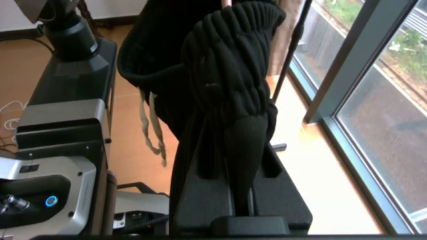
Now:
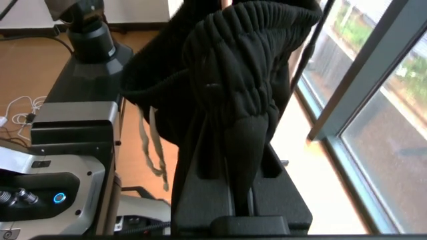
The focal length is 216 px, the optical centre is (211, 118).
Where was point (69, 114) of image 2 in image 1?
[55, 115]
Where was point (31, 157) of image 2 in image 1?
[18, 162]
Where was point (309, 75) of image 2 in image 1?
[302, 57]
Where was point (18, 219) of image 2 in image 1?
[9, 225]
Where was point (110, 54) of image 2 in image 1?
[92, 50]
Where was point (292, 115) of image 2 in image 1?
[287, 98]
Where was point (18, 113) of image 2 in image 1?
[10, 119]
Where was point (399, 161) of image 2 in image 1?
[395, 136]
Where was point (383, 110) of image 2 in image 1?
[377, 87]
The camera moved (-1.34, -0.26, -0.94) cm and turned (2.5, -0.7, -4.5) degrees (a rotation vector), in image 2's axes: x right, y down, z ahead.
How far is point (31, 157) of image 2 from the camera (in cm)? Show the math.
Match in image 1: (18, 162)
Lens distortion: small
With the camera's turn undone = (18, 162) rotated by (-2.5, 0.7, 4.5) degrees = (18, 156)
Shift in x = 18 - 31 = -13 px
Pixels from centre = 18 - 211 = -193 px
Depth = (focal length * move right - pixels from centre * move ahead) / shift = (216 * (-1.34) - (-193) * (-0.94)) / (-13) = (-289.44 - 181.42) / (-13) = -470.86 / (-13) = 36.2 cm
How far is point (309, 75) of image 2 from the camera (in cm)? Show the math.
Match in image 1: (302, 57)
Lens distortion: small
With the camera's turn undone = (302, 57) rotated by (-2.5, 0.7, 4.5) degrees = (308, 74)
Shift in x = 308 - 309 = -1 px, too small to triangulate
Depth: about 172.5 cm
